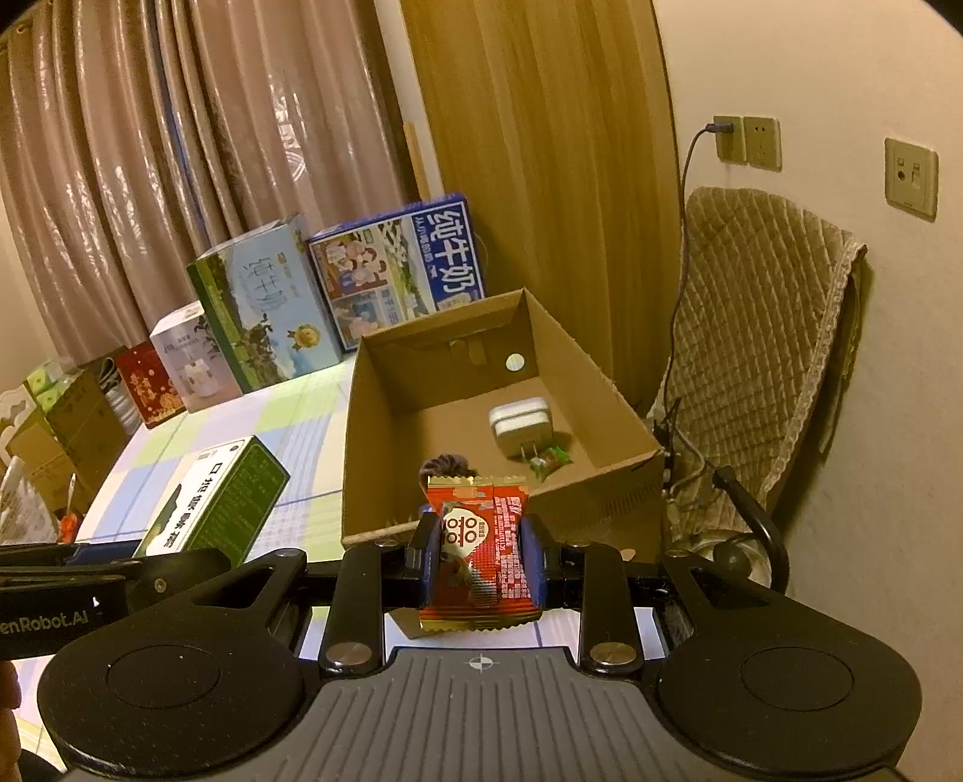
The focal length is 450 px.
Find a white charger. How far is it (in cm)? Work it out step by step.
Location: (521, 424)
Edge pixels: (493, 436), (552, 422)
Size in the image = sqrt((552 - 493)^2 + (436 - 422)^2) = 61 px
True size: about 6.1 cm
Distance from the camera = focal length * true size / size in the image = 450 * 6.1 / 61 = 45.0 cm
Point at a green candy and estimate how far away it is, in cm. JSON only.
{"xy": [551, 461], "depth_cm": 46.2}
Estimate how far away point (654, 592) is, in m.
0.083
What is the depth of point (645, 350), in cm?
103.1
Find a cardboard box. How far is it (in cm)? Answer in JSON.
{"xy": [602, 385], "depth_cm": 35.8}
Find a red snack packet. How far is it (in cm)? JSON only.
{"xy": [479, 542], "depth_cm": 14.0}
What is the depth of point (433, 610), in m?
0.126
